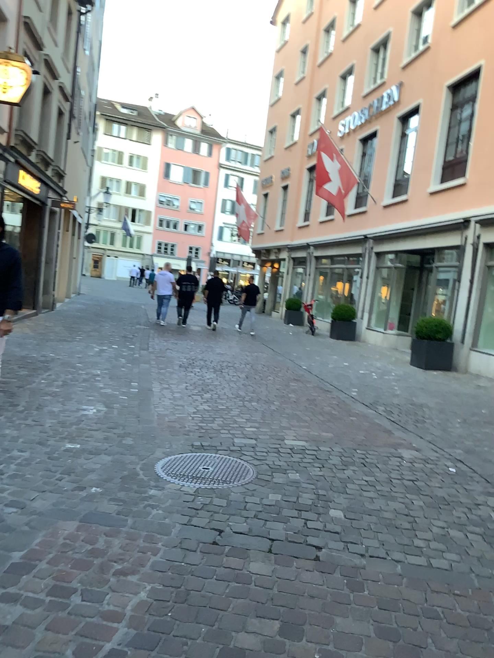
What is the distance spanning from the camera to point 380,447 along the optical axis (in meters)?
4.84

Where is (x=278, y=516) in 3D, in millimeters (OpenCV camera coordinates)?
(185, 1135, 3195)

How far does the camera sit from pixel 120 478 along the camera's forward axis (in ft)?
11.7

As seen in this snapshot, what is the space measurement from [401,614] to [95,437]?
270 centimetres

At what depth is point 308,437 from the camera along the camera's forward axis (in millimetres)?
4965

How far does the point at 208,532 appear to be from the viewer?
2.92 metres

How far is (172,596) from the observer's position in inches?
89.9

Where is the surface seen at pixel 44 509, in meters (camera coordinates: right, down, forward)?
(-1.11, 1.03, 3.01)

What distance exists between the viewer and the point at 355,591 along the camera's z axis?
247 cm

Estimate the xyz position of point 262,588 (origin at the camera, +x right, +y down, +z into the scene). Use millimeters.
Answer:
(72, 1170, 2406)

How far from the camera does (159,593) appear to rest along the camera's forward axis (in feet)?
7.52

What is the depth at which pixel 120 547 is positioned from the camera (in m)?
2.65

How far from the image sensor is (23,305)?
14.7 feet

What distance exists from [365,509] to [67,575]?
6.18 feet
